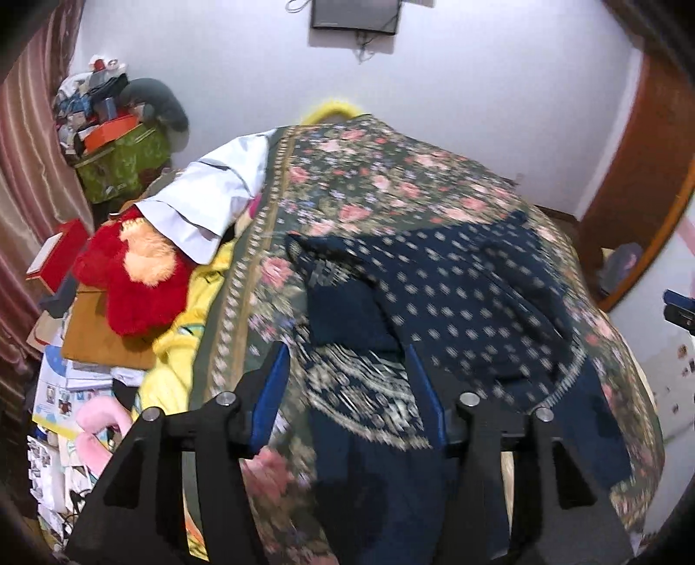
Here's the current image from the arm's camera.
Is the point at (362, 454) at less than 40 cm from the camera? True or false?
true
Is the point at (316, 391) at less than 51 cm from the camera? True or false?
true
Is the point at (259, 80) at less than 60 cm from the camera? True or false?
false
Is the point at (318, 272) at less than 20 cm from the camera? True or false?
false
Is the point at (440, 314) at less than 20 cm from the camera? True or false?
false
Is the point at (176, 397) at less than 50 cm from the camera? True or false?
true
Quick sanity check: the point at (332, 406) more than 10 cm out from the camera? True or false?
true
